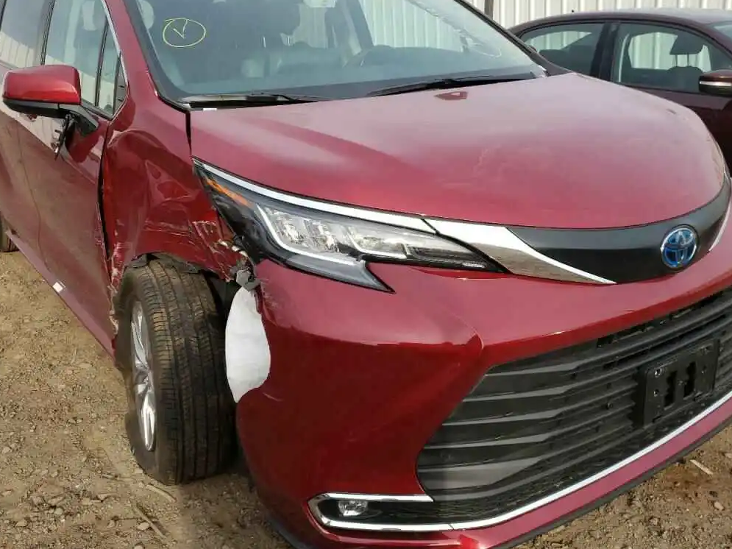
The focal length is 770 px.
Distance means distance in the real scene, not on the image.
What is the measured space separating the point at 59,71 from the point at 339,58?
0.93m

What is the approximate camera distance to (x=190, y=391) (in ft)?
6.93

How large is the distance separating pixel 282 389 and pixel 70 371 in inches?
79.0

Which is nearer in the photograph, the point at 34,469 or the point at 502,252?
the point at 502,252

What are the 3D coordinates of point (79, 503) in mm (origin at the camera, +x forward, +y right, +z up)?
(2427, -908, -725)

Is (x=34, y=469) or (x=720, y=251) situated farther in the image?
(x=34, y=469)

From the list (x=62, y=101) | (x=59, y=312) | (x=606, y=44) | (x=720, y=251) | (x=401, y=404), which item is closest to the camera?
(x=401, y=404)

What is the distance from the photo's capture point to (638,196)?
1807 millimetres

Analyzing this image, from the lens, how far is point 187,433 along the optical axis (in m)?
2.18

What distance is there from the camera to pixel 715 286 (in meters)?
1.88

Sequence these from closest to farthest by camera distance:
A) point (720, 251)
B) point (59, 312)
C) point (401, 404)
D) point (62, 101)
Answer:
point (401, 404), point (720, 251), point (62, 101), point (59, 312)

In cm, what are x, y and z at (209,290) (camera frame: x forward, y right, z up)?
(213, -44, -4)

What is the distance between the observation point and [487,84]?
2.56 metres

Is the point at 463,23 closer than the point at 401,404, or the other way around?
the point at 401,404

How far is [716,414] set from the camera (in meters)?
2.11

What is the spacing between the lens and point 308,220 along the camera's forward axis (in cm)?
169

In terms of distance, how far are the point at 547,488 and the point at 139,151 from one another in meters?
1.43

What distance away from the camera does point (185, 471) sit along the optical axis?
2.27 metres

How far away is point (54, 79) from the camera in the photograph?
8.01ft

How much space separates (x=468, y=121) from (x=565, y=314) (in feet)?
2.22

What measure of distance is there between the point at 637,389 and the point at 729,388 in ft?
1.73

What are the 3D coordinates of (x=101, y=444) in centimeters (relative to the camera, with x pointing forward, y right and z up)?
(277, -96, -62)

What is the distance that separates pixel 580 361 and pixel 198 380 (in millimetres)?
1028
